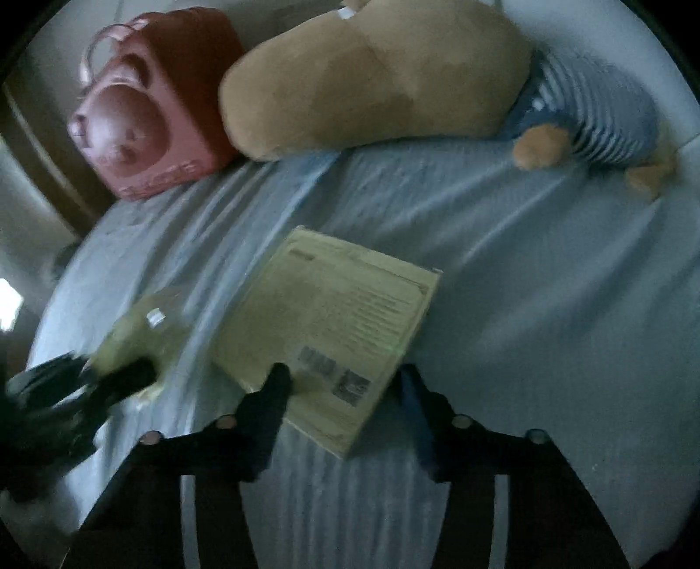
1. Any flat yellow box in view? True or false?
True.
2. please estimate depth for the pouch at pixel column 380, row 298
The camera can't see the pouch from here.
